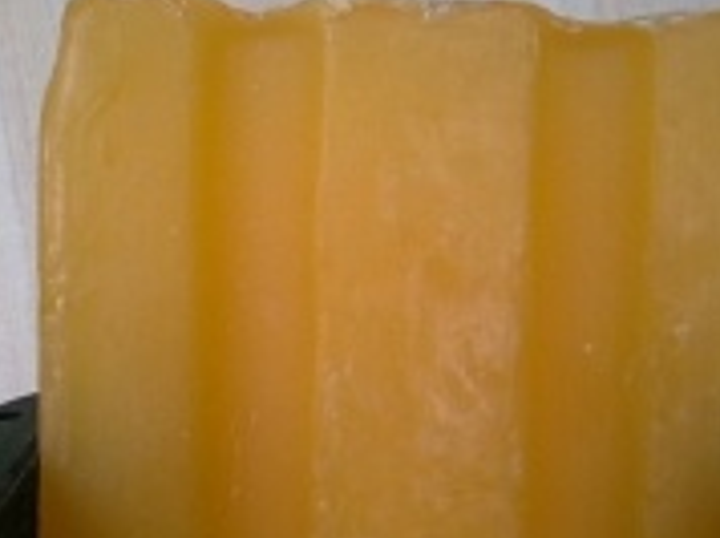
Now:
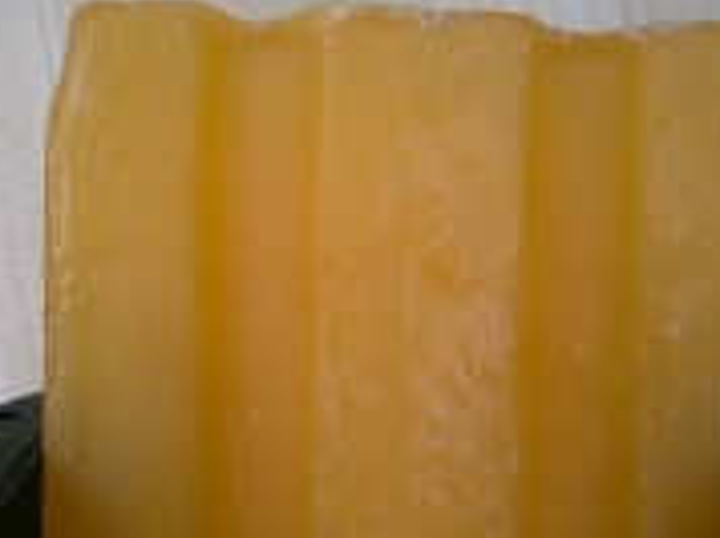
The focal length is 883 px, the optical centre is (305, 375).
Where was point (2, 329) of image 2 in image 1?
[38, 325]
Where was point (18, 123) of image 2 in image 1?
hidden
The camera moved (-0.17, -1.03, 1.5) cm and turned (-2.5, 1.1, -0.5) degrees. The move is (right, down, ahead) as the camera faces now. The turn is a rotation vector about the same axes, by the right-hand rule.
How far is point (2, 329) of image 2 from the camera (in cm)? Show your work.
In image 1: (38, 325)
Lens distortion: small
Without the rotation = (38, 325) rotated by (2.5, -1.1, 0.5) degrees = (19, 283)
Shift in y = 283 − 329 = -46 px
Pixels from centre = 283 − 375 = -92 px
Depth = (focal length × move down − pixels from centre × move ahead) / shift = (883 × (-1.03) − (-92) × 1.5) / (-46) = (-909.49 − (-138)) / (-46) = -771.49 / (-46) = 16.8 cm
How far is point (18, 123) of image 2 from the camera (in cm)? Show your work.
In image 1: hidden, so can't triangulate
Estimated depth ≈ 17.1 cm
